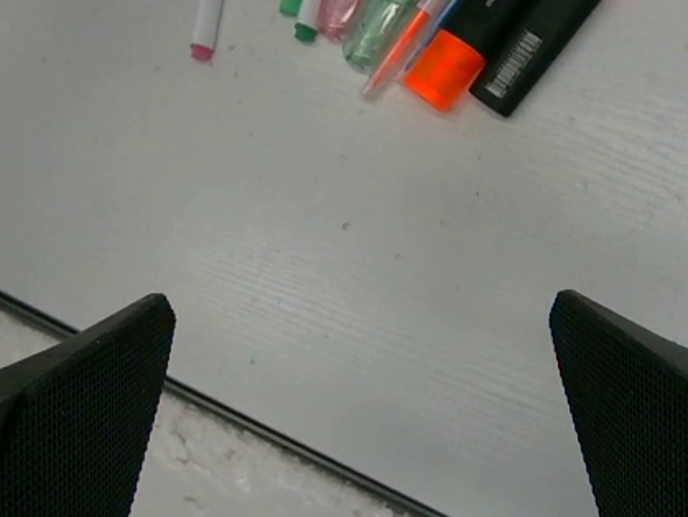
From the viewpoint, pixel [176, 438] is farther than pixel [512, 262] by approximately 2.2 in.
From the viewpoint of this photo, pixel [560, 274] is 11.8 in away.
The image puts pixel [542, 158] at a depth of 11.9 in.
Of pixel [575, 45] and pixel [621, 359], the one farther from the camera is pixel [575, 45].
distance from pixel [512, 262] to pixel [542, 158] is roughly 2.0 in
